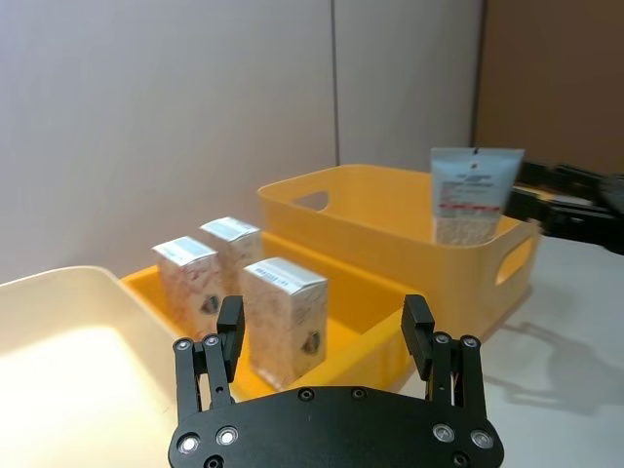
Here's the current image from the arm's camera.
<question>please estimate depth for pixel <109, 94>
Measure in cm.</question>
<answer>37.9 centimeters</answer>
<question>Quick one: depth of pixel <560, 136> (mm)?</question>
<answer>756 millimeters</answer>
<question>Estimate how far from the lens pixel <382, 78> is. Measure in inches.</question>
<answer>25.4 inches</answer>
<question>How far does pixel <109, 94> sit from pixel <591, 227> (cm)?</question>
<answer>42.1 centimeters</answer>
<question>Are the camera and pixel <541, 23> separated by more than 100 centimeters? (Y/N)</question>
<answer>N</answer>
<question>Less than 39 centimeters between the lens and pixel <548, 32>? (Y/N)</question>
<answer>N</answer>
